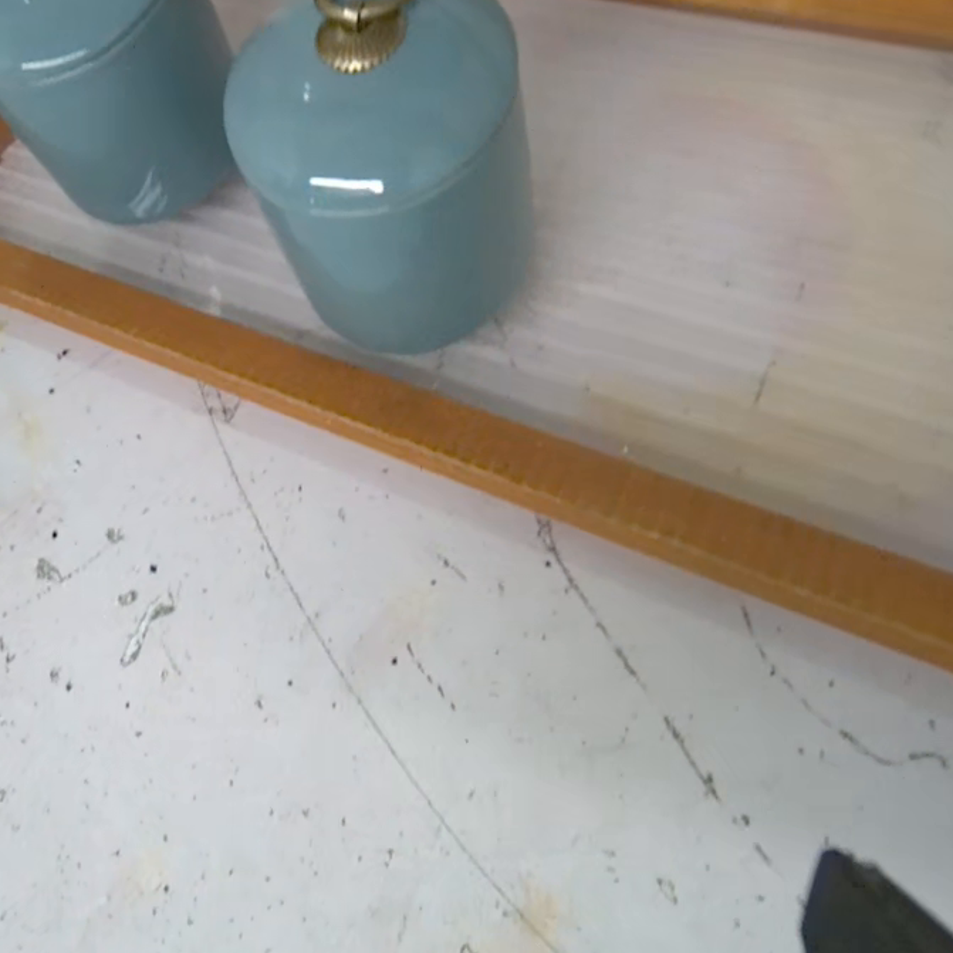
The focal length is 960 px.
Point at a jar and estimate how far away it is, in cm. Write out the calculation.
Pixel: (375, 88)
Edges: (241, 172), (525, 142)
Size in pixels = sqrt((525 - 241)^2 + (172 - 142)^2) = 286 px
Real size: about 6.9 cm
Depth = focal length * real size / size in pixels = 960 * 6.9 / 286 = 23.2 cm
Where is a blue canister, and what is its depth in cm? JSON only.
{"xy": [83, 29], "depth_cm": 26.7}
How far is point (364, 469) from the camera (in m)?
0.30
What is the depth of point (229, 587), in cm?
29.2
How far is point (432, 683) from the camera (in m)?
0.26
